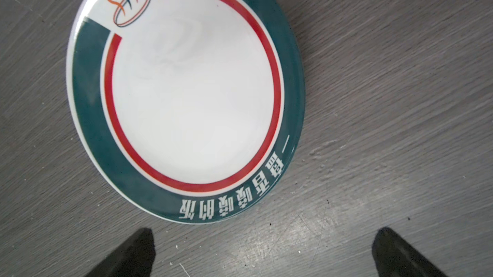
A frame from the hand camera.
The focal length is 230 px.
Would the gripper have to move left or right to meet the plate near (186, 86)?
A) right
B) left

B)

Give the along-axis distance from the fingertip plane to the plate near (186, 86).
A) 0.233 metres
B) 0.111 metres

B)

